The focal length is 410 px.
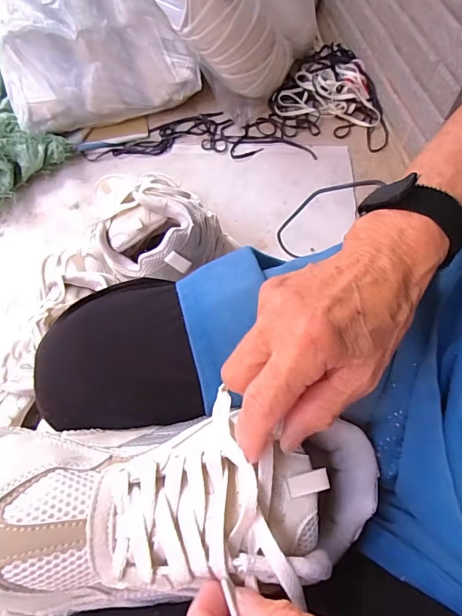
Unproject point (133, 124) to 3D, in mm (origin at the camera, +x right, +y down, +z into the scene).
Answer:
(-227, -437, 943)

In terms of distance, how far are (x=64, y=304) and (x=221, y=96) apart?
0.631 meters

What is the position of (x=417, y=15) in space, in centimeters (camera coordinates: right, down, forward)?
(33.4, -52.6, 67.5)

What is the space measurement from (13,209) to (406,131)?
2.737 ft

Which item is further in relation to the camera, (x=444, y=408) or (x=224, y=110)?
(x=224, y=110)

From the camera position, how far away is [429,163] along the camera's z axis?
0.777ft

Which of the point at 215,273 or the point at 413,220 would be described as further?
the point at 215,273

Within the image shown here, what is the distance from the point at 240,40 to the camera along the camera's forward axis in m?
0.790

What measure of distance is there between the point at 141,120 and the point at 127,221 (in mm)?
567

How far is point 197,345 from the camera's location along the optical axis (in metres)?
0.275

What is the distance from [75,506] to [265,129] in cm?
87.1

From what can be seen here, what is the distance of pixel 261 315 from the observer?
0.697 feet

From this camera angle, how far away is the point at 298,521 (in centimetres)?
23.3

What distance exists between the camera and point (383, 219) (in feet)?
0.757

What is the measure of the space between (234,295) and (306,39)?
94.1 centimetres

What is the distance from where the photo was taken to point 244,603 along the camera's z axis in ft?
0.667

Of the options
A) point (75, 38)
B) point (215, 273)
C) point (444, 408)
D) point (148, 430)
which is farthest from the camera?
point (75, 38)

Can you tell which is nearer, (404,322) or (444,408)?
(404,322)

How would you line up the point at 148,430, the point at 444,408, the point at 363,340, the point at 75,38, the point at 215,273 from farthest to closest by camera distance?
the point at 75,38
the point at 215,273
the point at 148,430
the point at 444,408
the point at 363,340

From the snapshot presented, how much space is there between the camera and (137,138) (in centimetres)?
93.4

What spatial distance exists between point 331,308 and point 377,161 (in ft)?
2.585

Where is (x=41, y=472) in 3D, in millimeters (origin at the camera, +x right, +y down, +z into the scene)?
(-98, 84, 231)

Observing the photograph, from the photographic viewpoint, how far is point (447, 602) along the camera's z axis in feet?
0.811
